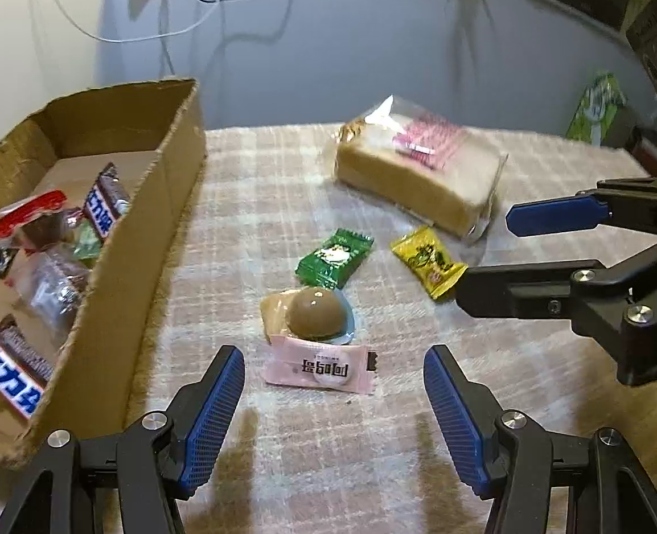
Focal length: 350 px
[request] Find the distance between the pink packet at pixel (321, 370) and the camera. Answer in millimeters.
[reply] Approximately 150 millimeters.
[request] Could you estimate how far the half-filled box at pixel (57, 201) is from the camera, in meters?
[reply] Approximately 0.14 meters.
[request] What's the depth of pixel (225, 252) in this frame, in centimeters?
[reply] Approximately 20 centimeters.
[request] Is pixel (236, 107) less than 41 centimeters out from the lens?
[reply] No.
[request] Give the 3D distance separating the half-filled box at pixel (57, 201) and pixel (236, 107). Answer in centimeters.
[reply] Approximately 60 centimeters.
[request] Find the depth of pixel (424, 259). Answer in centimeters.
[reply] Approximately 19 centimeters.
